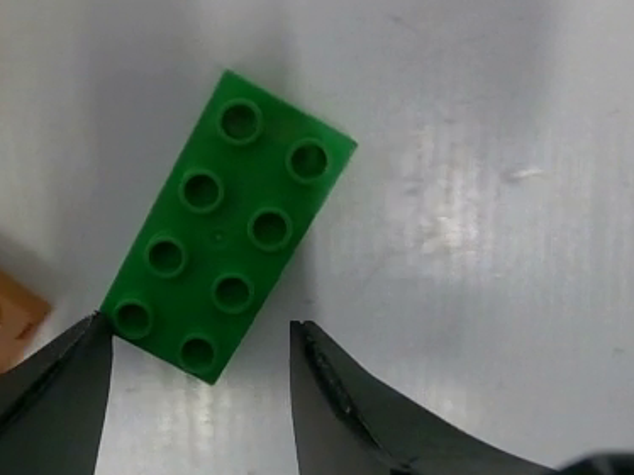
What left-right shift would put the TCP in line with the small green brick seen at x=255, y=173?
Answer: Right 1.2cm.
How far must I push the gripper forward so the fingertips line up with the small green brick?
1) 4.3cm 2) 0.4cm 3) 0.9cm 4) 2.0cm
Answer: 4)
